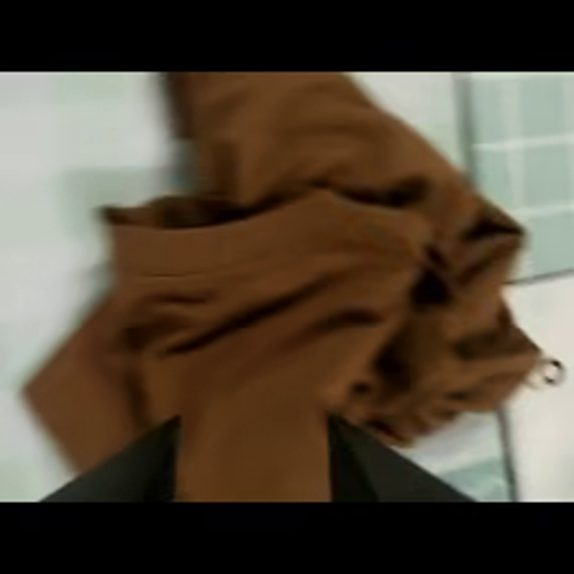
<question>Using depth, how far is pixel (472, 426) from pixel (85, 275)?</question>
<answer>~0.286m</answer>
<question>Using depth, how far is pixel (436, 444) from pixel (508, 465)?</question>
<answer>~0.059m</answer>
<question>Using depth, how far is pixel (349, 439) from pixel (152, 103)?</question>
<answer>~0.277m</answer>
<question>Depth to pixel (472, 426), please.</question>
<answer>~0.419m</answer>
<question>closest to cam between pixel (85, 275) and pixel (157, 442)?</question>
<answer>pixel (157, 442)</answer>
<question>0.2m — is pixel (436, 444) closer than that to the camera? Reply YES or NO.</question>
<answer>NO</answer>
